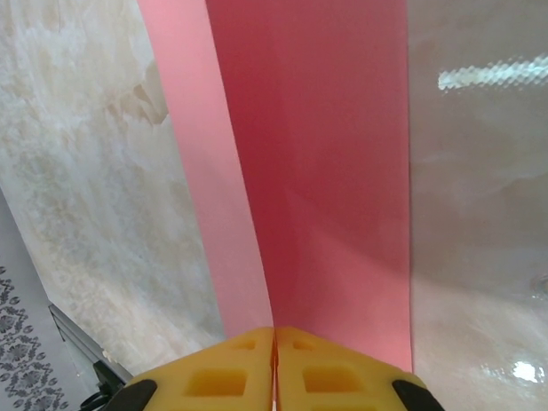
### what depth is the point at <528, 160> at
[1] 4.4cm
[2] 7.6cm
[2] 7.6cm

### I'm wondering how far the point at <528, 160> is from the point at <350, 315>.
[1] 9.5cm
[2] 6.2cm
[2] 6.2cm

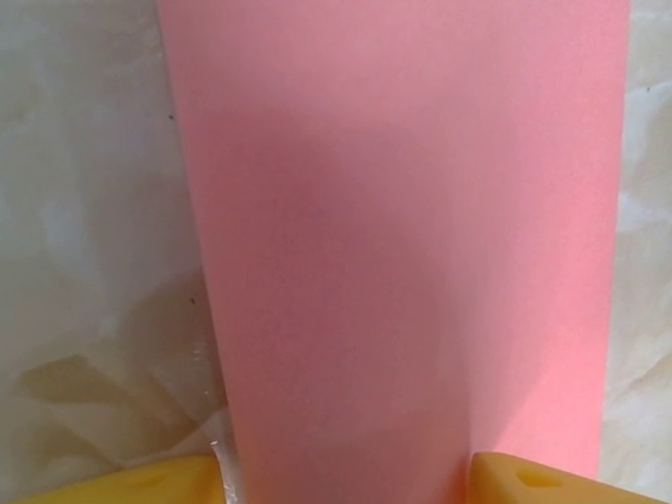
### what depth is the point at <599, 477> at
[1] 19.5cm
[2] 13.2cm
[2] 13.2cm

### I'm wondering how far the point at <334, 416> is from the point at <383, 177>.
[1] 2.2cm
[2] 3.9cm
[2] 3.9cm

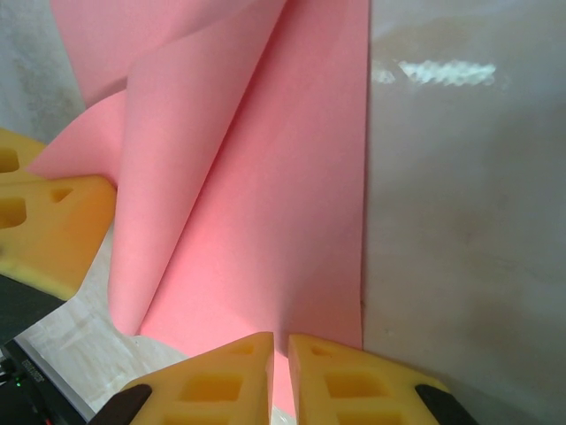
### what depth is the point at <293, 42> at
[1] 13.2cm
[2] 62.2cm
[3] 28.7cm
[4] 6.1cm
[4] 6.1cm

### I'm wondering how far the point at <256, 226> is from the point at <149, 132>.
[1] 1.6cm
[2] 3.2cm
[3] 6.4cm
[2] 3.2cm

